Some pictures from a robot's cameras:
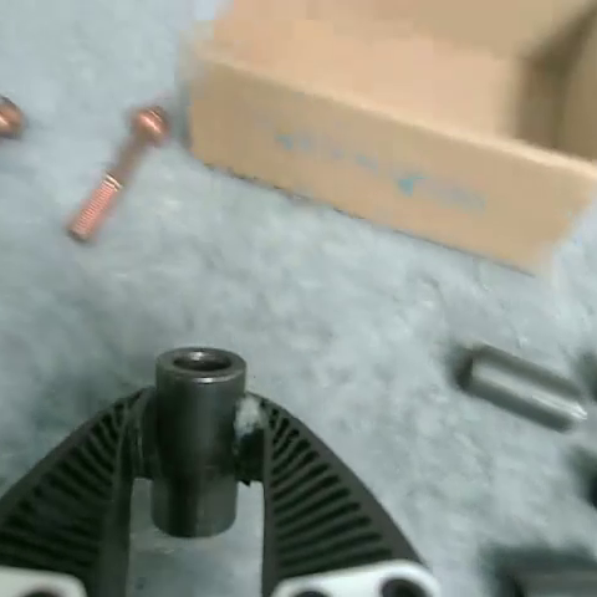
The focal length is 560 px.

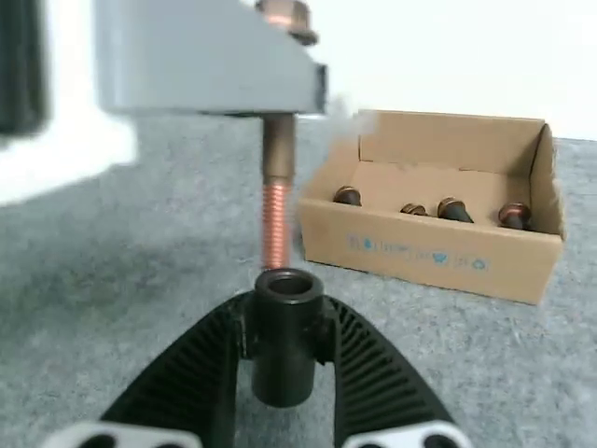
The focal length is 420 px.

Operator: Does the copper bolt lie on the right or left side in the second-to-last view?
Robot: left
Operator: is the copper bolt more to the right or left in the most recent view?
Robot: right
